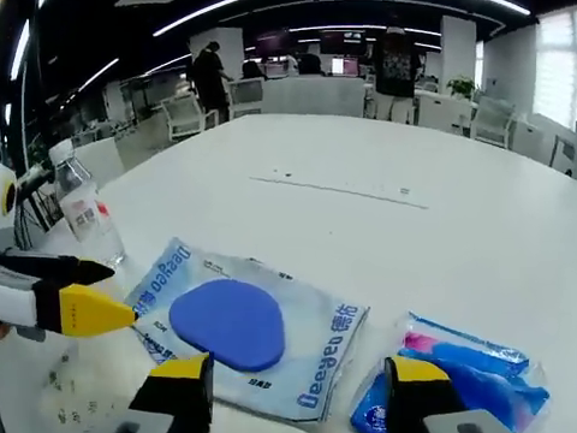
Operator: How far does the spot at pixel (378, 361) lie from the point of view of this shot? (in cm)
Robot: about 15.3 centimeters
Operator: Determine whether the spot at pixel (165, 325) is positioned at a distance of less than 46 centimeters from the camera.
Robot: yes
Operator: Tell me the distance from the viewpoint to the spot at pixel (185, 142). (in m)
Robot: about 0.768 meters
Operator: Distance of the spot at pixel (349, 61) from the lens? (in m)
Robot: about 2.757 meters
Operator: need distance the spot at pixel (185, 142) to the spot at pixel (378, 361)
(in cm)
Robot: about 81.8 centimeters
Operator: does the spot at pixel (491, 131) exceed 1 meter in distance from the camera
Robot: yes
